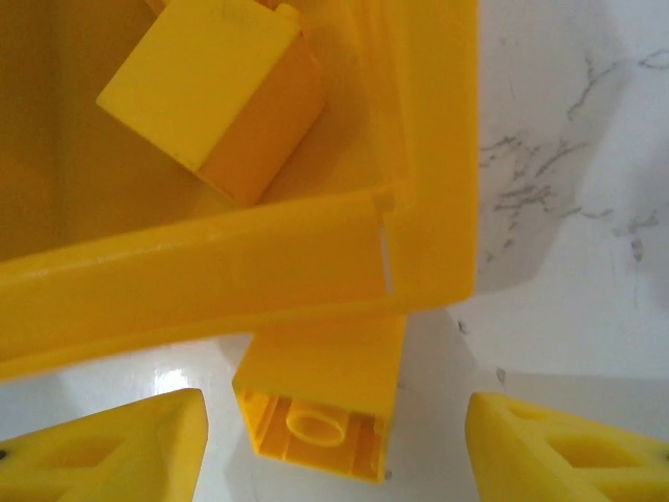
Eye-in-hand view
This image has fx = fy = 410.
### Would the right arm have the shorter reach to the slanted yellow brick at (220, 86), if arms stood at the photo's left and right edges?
No

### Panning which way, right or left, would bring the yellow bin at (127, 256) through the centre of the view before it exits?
Left

